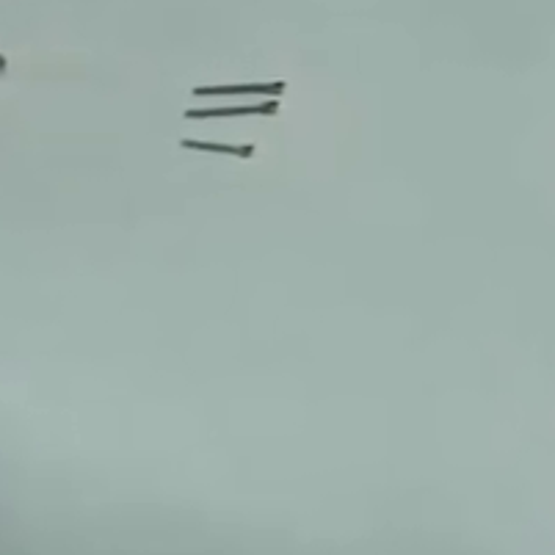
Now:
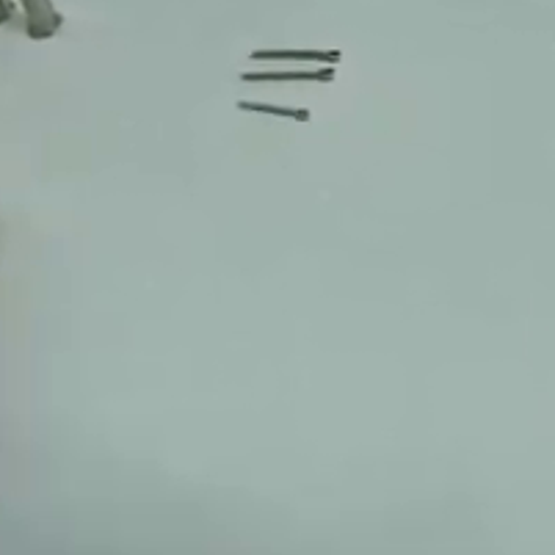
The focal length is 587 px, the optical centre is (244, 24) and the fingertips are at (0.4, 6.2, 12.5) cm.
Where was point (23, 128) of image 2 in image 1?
out of view
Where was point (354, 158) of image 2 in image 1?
[304, 191]
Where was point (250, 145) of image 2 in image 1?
[198, 185]
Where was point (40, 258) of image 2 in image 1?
out of view
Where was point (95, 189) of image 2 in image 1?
[39, 237]
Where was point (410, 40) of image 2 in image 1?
[358, 65]
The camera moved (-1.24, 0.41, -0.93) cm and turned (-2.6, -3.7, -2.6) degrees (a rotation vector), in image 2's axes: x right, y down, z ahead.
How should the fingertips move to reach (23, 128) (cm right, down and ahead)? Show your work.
Match in image 1: out of view, so can't triangulate
Depth ≈ 32.3 cm
Right of the camera ≈ -13.0 cm
Down from the camera ≈ 6.1 cm
Offset = (right, down, depth) - fingertips = (-13.0, 6.1, 32.3) - (0.4, 6.2, 12.5) = (-13.4, -0.1, 19.8) cm
Between the fingers? no
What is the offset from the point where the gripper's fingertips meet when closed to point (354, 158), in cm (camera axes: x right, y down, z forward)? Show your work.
Match in image 1: (304, 191)
Lens distortion: too large to triangulate
Depth ≈ 28.4 cm
Right of the camera ≈ 5.5 cm
Down from the camera ≈ 6.7 cm
Offset = (right, down, depth) - fingertips = (5.5, 6.7, 28.4) - (0.4, 6.2, 12.5) = (5.1, 0.5, 15.9) cm
Between the fingers? no
